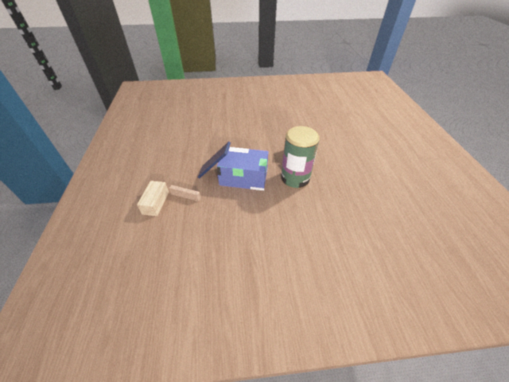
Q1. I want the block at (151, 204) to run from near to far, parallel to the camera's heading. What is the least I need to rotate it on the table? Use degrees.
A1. 7 degrees

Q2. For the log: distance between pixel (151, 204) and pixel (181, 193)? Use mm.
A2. 67 millimetres

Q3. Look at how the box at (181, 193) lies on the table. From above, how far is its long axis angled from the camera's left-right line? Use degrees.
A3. 18 degrees

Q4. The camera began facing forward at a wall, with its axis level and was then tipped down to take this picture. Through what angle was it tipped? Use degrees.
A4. 47 degrees

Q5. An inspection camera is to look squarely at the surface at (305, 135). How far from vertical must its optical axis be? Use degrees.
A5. 0 degrees

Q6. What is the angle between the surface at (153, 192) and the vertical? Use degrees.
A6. 90 degrees

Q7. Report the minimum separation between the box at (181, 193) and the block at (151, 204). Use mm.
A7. 8 millimetres

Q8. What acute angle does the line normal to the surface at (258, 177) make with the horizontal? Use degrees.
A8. 0 degrees

